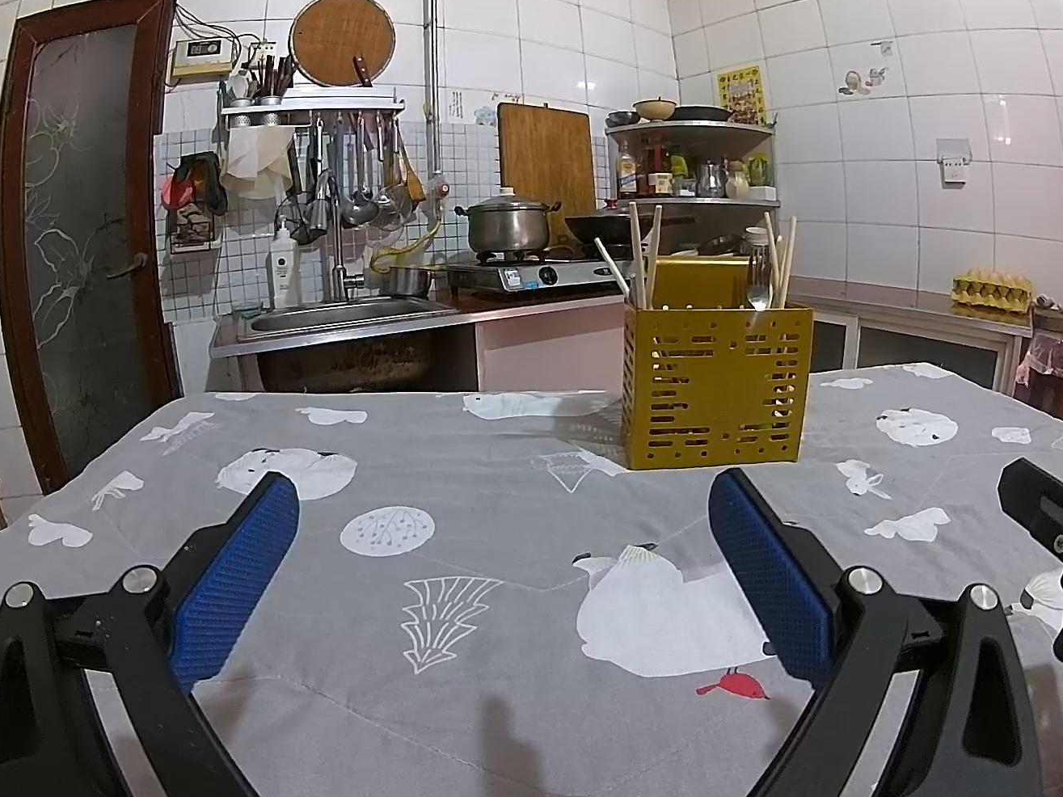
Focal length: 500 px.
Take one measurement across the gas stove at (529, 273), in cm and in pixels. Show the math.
Physical span: about 50.4 cm
Endpoints: (447, 272), (612, 276)
Span in pixels = sqrt((612 - 447)^2 + (276 - 272)^2) = 165 px
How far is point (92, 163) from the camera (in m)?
1.111
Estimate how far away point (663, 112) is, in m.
1.828
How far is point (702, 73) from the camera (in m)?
2.075
